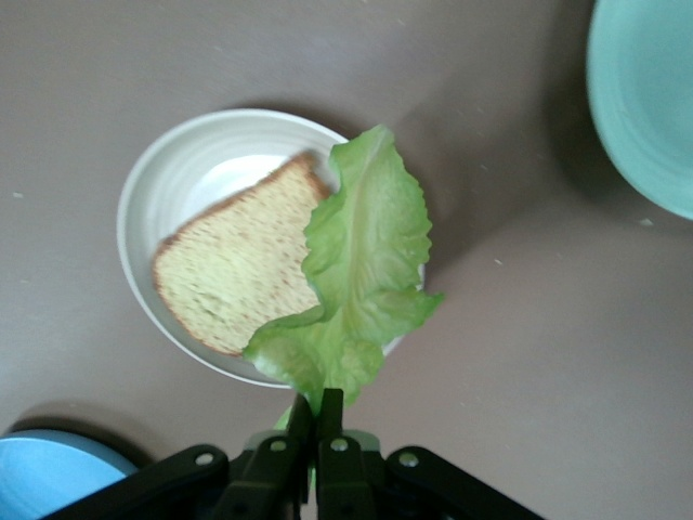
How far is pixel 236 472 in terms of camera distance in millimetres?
112

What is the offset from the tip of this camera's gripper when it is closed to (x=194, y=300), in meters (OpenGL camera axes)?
(-0.097, 0.033, -0.129)

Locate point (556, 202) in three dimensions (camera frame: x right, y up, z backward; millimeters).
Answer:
(126, 36, -254)

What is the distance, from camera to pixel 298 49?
0.235 meters

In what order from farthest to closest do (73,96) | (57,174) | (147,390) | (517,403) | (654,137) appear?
(147,390) → (517,403) → (57,174) → (73,96) → (654,137)

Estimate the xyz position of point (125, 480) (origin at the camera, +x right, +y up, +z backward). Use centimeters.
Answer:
(-5.4, -5.2, -10.0)

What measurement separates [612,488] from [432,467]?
357 millimetres

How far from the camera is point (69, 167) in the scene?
28.5 centimetres

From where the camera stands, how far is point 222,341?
30.6 cm

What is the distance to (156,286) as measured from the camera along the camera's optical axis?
290 mm

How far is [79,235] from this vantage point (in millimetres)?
309

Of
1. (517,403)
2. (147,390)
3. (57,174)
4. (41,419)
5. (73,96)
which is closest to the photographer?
(73,96)

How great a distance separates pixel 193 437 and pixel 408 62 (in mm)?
372

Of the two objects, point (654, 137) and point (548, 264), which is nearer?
point (654, 137)

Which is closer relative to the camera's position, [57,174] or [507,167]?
[507,167]

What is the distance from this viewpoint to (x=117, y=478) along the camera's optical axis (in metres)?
0.405

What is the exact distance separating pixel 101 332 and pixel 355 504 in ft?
1.108

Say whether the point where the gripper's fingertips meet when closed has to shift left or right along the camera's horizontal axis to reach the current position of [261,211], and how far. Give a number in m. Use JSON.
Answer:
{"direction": "left", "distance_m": 0.043}

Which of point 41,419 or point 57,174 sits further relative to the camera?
point 41,419

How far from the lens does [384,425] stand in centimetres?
35.9

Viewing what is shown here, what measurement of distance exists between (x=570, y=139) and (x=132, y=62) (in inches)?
10.24

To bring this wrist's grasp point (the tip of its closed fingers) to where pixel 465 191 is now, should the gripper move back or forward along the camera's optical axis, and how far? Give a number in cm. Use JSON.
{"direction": "forward", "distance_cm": 9.5}

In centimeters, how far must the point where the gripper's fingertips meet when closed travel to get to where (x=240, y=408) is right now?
23.6

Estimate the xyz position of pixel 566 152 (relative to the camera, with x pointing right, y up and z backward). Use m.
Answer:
(0.125, 0.063, -0.239)

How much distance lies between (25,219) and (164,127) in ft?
0.466

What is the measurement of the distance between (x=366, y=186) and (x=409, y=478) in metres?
0.091

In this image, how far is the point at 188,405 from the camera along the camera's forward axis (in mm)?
379
